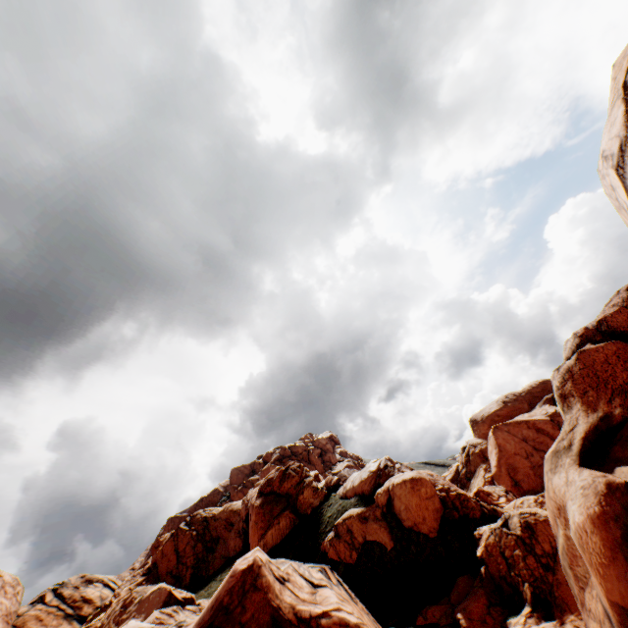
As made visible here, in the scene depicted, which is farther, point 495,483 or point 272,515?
point 495,483

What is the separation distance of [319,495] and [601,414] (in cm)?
4060

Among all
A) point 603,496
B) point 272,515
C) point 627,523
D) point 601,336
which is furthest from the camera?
point 272,515

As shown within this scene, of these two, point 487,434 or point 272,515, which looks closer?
point 272,515

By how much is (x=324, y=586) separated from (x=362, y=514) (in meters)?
20.7

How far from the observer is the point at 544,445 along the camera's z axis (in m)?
53.4

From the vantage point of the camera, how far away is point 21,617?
2259 inches

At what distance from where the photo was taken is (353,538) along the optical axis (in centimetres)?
3184

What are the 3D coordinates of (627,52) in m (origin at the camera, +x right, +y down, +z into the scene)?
(8.85, -7.38, 8.86)

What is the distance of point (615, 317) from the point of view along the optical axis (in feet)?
45.0

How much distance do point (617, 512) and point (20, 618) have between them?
93549mm

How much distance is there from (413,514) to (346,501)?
1098 centimetres

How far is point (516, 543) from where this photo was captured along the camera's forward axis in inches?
872

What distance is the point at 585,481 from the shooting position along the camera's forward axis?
8148 millimetres

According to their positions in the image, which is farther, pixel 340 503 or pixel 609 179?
pixel 340 503

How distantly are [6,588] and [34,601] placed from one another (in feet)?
21.1

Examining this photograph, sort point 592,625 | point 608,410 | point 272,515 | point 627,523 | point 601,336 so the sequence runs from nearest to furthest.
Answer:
point 627,523 → point 592,625 → point 608,410 → point 601,336 → point 272,515

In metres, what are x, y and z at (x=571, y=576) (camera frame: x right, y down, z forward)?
(7.92, 8.07, 9.66)

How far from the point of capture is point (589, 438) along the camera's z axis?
10305 millimetres

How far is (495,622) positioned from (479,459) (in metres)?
50.8

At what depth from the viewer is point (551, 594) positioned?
1916 cm

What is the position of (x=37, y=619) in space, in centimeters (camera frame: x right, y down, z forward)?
(-5050, 5588, 5741)

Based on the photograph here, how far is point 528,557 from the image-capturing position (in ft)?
69.3
